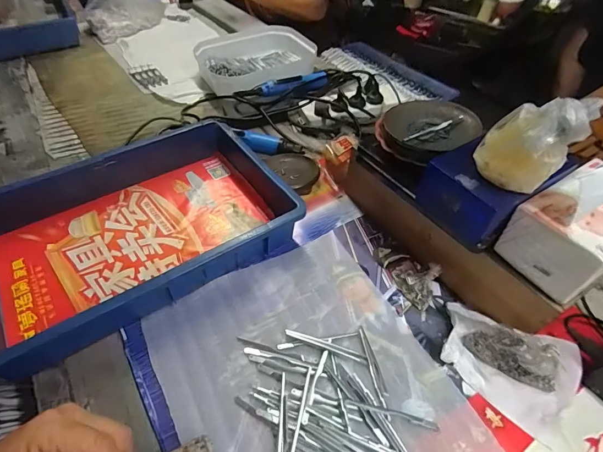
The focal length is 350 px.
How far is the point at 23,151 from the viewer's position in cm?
68.0

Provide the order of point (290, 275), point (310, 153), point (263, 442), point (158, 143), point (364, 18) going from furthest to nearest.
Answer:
point (364, 18) → point (310, 153) → point (158, 143) → point (290, 275) → point (263, 442)

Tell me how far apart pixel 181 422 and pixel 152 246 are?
0.850 ft

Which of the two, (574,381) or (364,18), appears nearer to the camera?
(574,381)

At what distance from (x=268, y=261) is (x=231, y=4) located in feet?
3.595

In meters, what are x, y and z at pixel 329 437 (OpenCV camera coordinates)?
(0.028, 0.225, 0.380)

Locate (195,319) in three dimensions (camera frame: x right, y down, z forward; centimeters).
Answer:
(-14.3, 12.5, 46.3)

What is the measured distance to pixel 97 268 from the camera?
497 millimetres

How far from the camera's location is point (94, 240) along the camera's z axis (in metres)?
0.531

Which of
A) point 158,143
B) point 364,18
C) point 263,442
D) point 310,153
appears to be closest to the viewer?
point 263,442

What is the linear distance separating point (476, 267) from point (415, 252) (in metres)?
0.103

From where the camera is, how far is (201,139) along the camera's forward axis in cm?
63.3

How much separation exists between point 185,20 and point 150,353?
3.782ft

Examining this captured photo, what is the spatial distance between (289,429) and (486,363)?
0.252 metres

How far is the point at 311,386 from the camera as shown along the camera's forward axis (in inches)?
16.17

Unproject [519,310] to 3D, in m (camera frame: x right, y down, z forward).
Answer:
(0.254, 0.099, 0.435)

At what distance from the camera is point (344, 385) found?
16.33 inches

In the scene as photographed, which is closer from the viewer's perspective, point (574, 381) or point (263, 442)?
point (263, 442)

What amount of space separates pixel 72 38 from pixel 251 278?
0.977m

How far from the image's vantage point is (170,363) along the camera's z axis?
0.422 m

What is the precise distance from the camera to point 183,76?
92.1cm

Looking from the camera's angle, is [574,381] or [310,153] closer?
[574,381]

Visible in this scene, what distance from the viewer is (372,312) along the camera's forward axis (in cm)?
48.5
